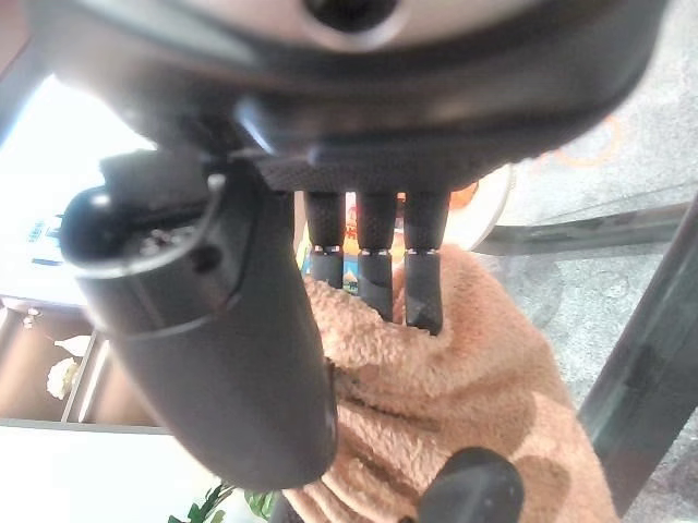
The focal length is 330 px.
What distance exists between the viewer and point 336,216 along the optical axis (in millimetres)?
130

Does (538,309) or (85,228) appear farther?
(538,309)

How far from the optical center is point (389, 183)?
0.077 meters

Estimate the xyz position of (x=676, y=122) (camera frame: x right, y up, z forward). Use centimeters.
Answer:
(56.7, 25.7, 56.3)

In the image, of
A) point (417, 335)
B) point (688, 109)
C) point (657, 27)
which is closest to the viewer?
point (657, 27)

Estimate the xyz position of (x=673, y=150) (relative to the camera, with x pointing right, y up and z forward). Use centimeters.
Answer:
(55.6, 20.6, 56.0)

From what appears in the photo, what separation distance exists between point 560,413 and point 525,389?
0.018m

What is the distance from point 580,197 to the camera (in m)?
0.706

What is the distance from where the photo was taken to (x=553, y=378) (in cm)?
12.1

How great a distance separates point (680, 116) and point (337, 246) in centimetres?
75.8

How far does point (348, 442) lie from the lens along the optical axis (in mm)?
103

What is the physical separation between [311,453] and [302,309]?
1.59 inches

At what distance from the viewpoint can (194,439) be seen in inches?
2.66

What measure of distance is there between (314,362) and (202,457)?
0.102ft

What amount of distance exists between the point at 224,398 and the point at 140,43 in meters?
0.056

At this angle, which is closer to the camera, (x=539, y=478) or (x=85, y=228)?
(x=85, y=228)

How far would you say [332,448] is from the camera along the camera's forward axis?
89mm

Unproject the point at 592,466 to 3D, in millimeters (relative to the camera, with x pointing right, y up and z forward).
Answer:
(92, -73, 123)

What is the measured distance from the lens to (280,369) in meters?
0.065

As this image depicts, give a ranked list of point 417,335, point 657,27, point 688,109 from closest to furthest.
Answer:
point 657,27, point 417,335, point 688,109

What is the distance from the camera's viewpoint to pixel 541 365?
0.393ft

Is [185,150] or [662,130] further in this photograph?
[662,130]
